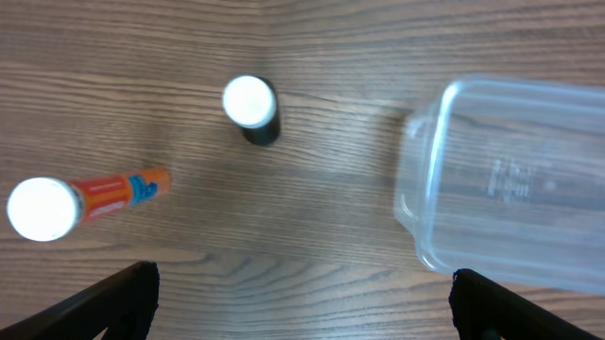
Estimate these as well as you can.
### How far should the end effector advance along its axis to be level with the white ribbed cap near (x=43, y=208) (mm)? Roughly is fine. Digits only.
63

